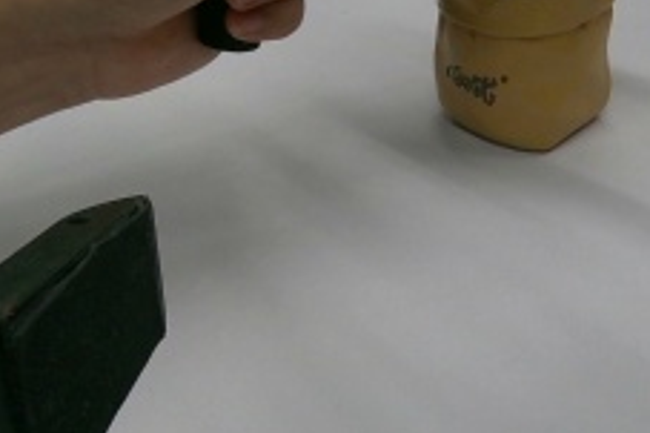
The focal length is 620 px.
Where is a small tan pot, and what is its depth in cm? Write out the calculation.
Position in the image: (519, 53)
Edges: (436, 40), (605, 46)
Apparent size = √((605 - 436)² + (46 - 40)²) = 169 px
Actual size ≈ 7.6 cm
Depth = focal length × actual size / apparent size = 620 × 7.6 / 169 = 27.9 cm
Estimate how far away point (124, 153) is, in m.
0.35
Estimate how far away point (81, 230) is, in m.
0.08
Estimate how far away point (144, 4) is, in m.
0.20
